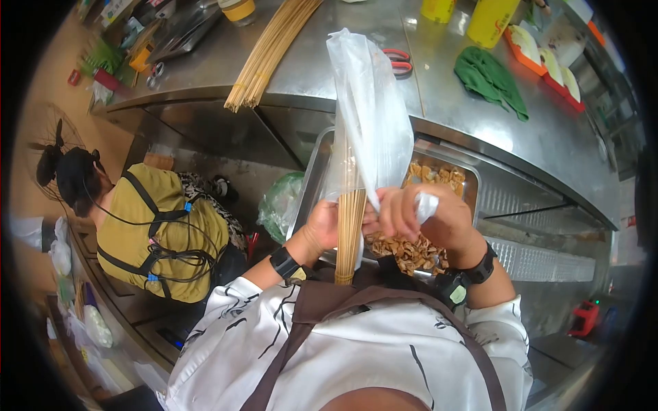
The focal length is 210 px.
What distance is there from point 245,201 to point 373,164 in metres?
1.110

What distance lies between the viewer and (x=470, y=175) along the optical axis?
418mm

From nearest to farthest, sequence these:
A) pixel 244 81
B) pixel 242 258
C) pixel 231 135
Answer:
pixel 244 81 → pixel 242 258 → pixel 231 135

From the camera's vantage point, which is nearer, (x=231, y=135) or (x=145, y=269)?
(x=145, y=269)

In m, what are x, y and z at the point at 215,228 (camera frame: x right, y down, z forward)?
(-0.376, 0.095, 0.610)

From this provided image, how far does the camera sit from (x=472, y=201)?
1.314 ft

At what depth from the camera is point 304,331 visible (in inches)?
6.87

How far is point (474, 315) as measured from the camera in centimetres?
23.3

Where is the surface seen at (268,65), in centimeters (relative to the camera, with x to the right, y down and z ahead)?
(-12.2, -25.9, 33.6)

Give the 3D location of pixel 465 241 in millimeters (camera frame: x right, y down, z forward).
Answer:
(145, 47, 192)

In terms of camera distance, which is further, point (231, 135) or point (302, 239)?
point (231, 135)

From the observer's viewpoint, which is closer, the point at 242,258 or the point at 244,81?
the point at 244,81

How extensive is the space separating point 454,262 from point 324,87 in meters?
0.353

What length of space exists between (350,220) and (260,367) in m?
0.219

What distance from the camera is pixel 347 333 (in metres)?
0.164

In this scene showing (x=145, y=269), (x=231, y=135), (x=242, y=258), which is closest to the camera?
(x=145, y=269)

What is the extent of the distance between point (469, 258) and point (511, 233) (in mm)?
1292

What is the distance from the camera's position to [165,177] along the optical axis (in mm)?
527

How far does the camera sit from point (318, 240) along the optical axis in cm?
33.9

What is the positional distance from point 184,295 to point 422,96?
2.725 ft

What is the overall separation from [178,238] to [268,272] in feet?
1.195

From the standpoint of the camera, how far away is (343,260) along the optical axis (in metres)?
0.301

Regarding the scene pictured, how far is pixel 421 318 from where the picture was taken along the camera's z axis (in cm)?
18.1
